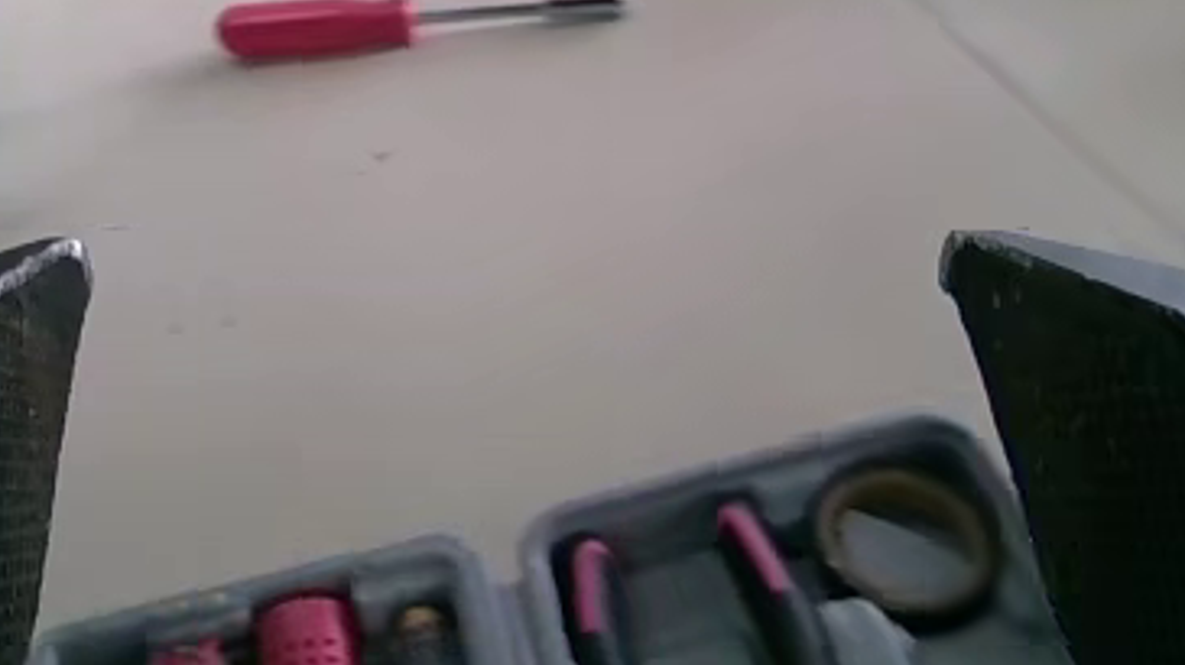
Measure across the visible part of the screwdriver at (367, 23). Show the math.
Actual size ~ 17.3 cm
Edge pixels: (218, 33), (623, 6)
Size in the image = sqrt((623 - 218)**2 + (33 - 6)**2) = 406 px
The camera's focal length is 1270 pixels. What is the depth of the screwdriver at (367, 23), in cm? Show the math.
Distance from the camera = focal length * actual size / size in the image = 1270 * 17.3 / 406 = 54.1 cm
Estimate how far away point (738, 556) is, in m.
0.31
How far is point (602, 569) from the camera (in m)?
0.31
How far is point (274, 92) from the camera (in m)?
0.54
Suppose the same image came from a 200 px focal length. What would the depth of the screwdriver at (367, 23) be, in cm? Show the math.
Distance from the camera = focal length * actual size / size in the image = 200 * 17.3 / 406 = 8.5 cm
